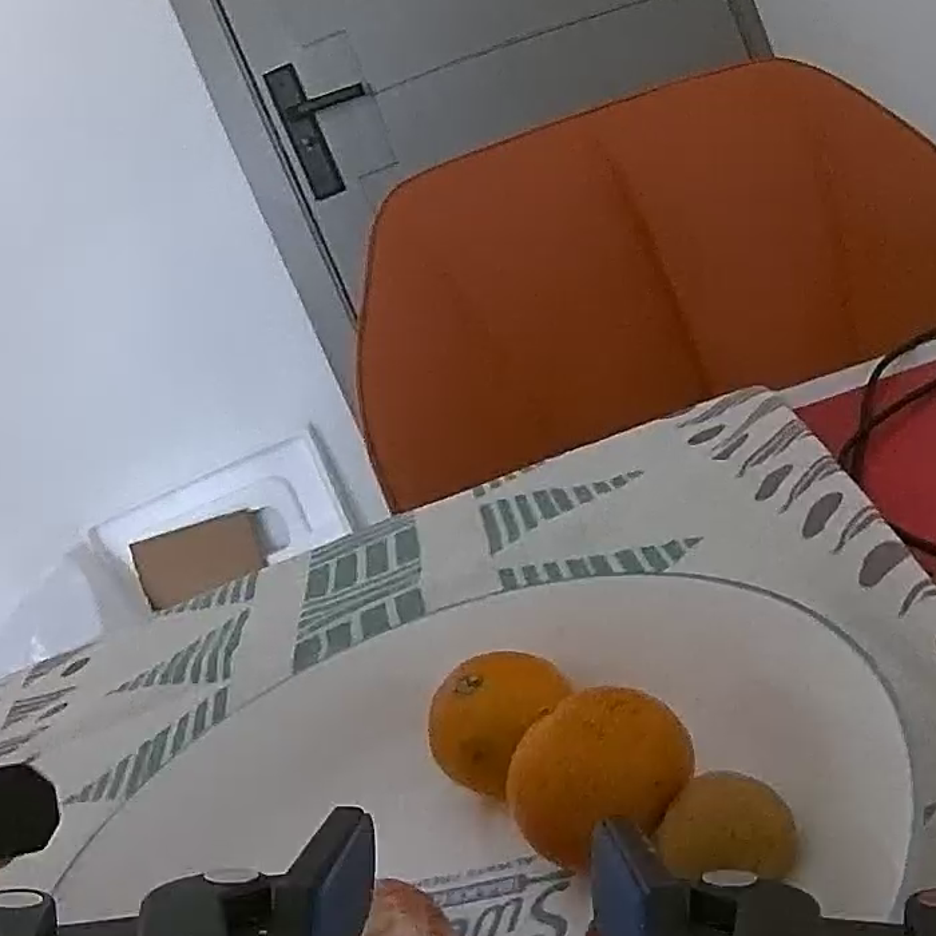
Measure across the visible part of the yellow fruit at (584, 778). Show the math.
Physical size ≈ 4.0 cm
Endpoints: (515, 819), (680, 722)
Apparent size = sqrt((680 - 515)^2 + (819 - 722)^2) = 191 px
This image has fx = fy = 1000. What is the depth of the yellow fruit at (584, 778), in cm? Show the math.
Depth = focal length * physical size / apparent size = 1000 * 4.0 / 191 = 20.9 cm
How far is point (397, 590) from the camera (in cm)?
40.3
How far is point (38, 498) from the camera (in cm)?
170.9
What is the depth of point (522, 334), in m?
0.676
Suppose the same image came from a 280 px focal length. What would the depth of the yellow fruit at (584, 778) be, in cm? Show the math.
Depth = focal length * physical size / apparent size = 280 * 4.0 / 191 = 5.9 cm
